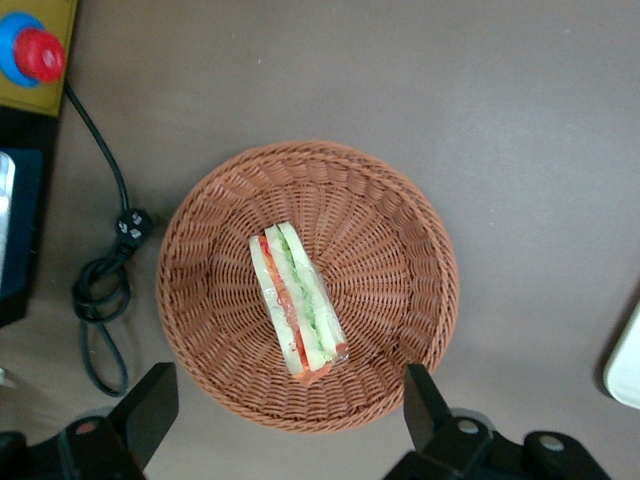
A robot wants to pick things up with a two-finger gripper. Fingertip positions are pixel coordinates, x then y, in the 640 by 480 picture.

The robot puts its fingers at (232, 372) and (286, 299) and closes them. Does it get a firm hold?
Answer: No

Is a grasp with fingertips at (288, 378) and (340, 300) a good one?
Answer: Yes

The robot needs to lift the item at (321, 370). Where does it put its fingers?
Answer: [[271, 349], [343, 311]]

